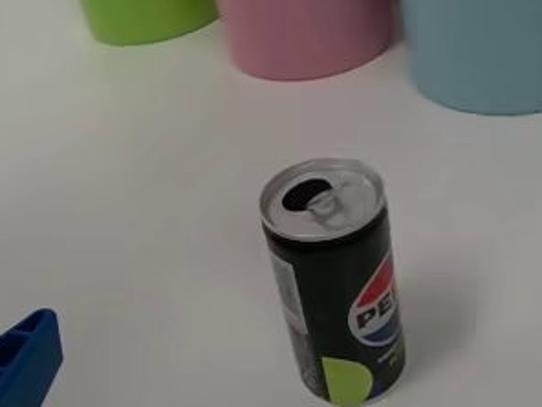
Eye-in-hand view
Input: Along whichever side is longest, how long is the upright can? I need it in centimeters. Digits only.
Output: 11.3
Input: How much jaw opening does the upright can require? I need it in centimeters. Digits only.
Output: 5.0
